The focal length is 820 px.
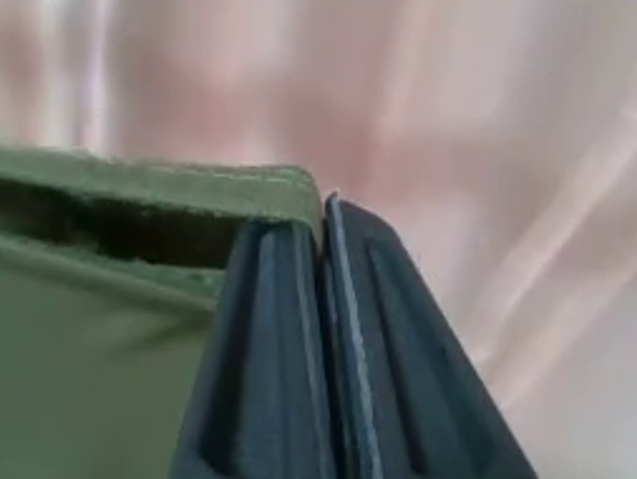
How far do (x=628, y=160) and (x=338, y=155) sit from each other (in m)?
0.223

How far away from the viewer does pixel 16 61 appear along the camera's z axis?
69.6 centimetres

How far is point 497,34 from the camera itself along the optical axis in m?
0.604

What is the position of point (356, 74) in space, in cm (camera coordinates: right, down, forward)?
(2.8, -12.9, 64.4)

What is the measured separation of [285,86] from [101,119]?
0.173 m

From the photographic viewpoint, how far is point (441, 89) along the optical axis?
2.086ft

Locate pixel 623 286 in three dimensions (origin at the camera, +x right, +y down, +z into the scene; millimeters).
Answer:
(251, 39, 692)

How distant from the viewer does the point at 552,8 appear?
23.04 inches

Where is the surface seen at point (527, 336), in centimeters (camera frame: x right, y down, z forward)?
(18.6, 8.7, 74.3)

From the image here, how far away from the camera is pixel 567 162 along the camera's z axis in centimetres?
64.5

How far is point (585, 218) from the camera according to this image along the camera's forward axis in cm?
66.8

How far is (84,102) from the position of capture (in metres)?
0.703

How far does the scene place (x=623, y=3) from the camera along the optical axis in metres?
0.573

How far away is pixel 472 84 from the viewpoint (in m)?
0.627
